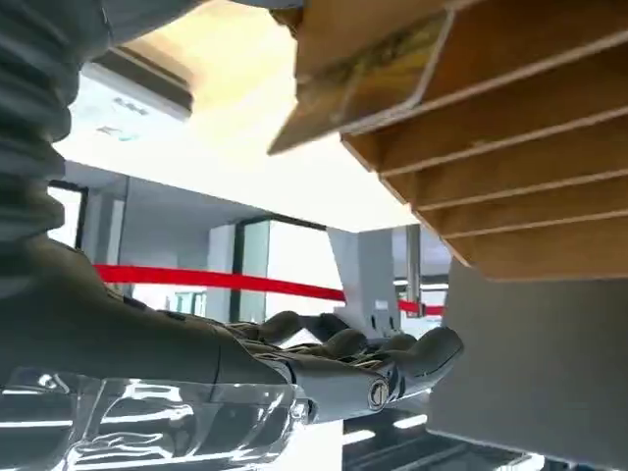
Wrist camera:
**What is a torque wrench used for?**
It is used to tighten a bolt or nut to a set amount of turning force.

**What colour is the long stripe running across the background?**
Red

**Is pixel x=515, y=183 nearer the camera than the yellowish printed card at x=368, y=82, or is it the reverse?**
The yellowish printed card at x=368, y=82.

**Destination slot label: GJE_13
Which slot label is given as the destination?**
GJE_13

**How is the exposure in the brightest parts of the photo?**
Overexposed, washed out to white

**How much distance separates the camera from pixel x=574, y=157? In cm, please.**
Roughly 14.8 centimetres.

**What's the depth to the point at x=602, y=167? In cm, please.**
Roughly 13.9 centimetres.

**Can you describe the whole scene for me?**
A dark grey robotic hand with jointed fingers reaches in from the left, with clear plastic-like material near the bottom edge. Above it on the right are tan, layered panels and a card-like piece with a yellowish print. Behind them is a bright indoor space with glass, grey panels and a red stripe.

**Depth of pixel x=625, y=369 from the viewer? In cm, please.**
Roughly 22.8 centimetres.

